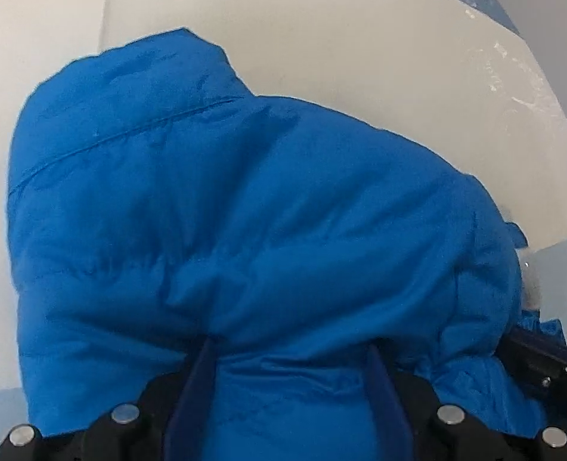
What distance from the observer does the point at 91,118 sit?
0.104 meters

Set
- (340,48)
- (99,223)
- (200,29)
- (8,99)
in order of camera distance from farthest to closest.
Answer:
(340,48) > (200,29) > (8,99) > (99,223)

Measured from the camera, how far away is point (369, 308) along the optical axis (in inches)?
4.24

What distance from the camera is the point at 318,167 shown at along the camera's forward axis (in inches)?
4.10

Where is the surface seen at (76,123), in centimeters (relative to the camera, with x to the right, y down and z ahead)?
(-6.8, -3.6, 10.4)

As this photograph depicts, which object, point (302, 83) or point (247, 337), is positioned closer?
point (247, 337)

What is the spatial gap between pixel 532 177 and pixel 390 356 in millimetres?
331

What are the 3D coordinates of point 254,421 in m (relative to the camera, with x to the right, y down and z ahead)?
(-0.009, 0.056, 0.098)

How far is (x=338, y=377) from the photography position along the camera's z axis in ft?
0.358

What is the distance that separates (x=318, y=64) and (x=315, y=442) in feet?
0.736

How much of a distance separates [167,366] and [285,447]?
0.139 ft

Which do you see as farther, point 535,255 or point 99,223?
point 535,255

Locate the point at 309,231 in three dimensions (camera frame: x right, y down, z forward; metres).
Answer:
(0.008, 0.000, 0.106)

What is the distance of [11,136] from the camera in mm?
144

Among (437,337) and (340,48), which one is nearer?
(437,337)

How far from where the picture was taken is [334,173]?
4.11 inches

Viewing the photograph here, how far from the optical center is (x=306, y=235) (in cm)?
10.6

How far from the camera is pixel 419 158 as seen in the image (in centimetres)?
11.3

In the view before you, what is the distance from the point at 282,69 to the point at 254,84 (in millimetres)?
27

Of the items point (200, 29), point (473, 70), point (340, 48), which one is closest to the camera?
point (200, 29)

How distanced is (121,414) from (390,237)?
3.40 inches

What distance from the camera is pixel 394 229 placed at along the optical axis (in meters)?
0.106

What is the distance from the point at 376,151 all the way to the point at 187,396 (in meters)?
0.087
